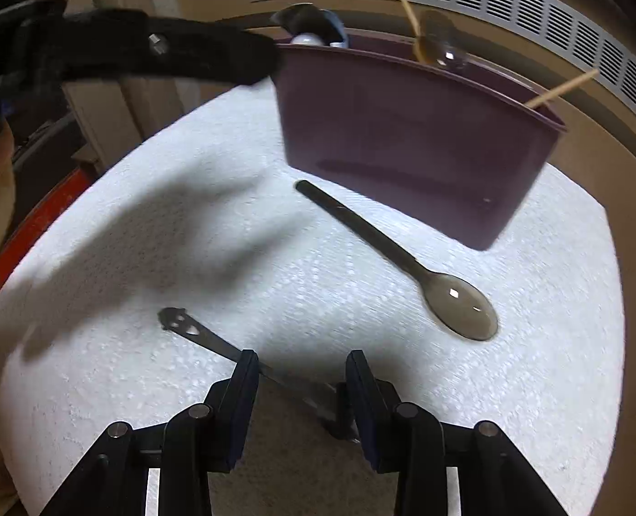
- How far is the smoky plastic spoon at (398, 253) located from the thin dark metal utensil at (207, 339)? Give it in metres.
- ~0.121 meters
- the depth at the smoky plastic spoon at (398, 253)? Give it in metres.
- ~0.166 meters
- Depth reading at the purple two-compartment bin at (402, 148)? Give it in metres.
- ~0.154 meters
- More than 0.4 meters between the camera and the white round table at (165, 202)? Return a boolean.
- false
